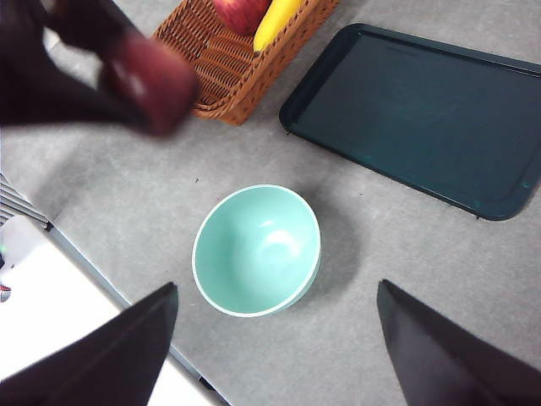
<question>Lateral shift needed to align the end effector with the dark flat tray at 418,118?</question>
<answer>143 millimeters to the right</answer>
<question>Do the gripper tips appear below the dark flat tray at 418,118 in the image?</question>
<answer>yes</answer>
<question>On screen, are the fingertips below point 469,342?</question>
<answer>no</answer>
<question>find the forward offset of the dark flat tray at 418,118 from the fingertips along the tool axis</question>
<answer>approx. 286 millimeters</answer>
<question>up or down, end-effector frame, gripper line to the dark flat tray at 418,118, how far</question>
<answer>11 millimeters up</answer>
